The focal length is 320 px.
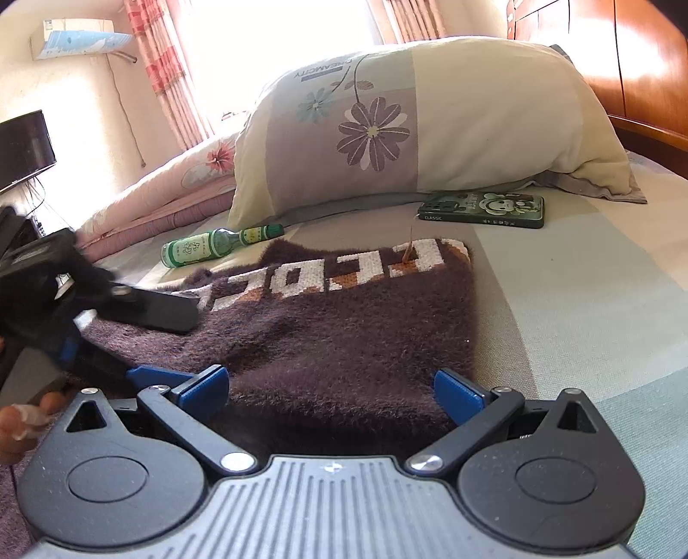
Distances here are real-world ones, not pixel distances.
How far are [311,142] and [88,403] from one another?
438mm

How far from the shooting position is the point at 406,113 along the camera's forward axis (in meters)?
0.37

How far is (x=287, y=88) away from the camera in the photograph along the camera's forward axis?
451 mm

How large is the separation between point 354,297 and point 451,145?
267 mm

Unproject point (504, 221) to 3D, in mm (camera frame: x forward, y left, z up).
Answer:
(310, -188, 82)

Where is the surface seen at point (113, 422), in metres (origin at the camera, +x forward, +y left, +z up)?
(0.060, 0.053, -0.031)

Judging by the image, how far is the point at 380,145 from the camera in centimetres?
39.0

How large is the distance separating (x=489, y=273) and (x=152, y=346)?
307mm

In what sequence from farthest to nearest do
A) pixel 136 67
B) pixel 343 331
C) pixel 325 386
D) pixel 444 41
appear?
1. pixel 136 67
2. pixel 444 41
3. pixel 343 331
4. pixel 325 386

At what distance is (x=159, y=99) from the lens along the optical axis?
198.0 cm

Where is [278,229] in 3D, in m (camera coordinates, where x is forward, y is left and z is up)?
(0.478, 0.082, 0.101)

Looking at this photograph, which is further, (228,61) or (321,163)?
(228,61)

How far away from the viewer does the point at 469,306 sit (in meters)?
0.19

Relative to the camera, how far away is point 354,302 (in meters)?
0.23

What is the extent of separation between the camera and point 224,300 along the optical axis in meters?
0.29

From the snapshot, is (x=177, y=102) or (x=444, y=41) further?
(x=177, y=102)

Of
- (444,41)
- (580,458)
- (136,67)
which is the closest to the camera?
(580,458)

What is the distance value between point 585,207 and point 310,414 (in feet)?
1.24

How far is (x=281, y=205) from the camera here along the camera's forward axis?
488 millimetres

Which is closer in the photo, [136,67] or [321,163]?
[321,163]

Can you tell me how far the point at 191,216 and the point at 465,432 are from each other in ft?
2.97

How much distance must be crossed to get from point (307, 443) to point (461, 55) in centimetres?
50.0

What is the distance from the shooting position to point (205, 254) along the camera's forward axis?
1.633 feet
